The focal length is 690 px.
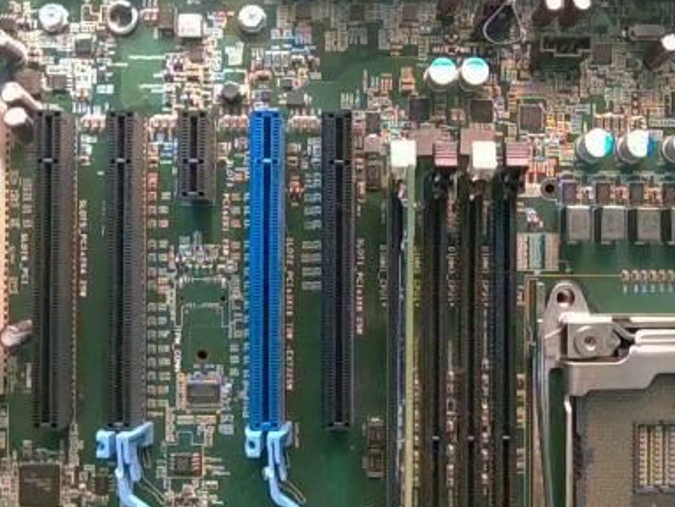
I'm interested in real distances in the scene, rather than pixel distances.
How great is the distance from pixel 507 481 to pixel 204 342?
98 mm

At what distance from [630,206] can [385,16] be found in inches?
3.64

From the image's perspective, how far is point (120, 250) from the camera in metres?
0.202

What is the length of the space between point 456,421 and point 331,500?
1.71 inches

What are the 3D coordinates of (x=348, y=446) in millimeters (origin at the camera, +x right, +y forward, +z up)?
(4, 203, -57)

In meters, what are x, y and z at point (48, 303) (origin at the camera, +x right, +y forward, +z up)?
(-0.081, 0.199, -0.014)

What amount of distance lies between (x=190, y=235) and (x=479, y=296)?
87mm

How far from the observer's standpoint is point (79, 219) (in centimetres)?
20.7

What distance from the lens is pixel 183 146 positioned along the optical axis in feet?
0.659

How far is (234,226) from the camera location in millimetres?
206

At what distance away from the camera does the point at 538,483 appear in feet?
0.655

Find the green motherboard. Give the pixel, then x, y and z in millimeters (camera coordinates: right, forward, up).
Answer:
(208, 484), at (-38, 203, -68)

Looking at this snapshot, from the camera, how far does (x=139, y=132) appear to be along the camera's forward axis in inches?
8.03

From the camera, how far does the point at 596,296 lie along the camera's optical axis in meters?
0.203

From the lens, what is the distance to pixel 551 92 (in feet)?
0.675
